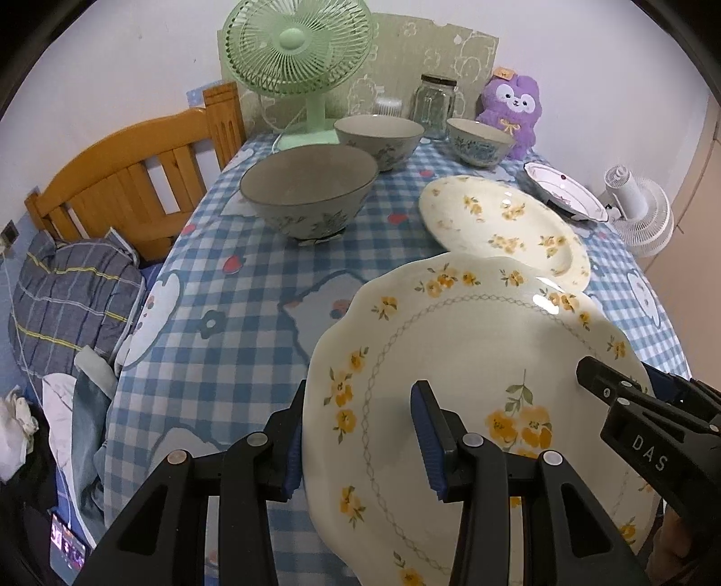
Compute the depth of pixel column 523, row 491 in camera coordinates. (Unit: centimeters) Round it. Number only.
6

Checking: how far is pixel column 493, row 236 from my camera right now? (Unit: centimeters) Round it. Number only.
28

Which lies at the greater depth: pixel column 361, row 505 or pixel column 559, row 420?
pixel column 559, row 420

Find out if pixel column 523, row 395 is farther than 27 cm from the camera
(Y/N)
N

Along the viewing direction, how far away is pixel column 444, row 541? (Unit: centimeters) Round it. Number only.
8

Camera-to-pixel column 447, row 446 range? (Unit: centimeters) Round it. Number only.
7

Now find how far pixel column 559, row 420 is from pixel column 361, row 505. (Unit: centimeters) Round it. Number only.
12

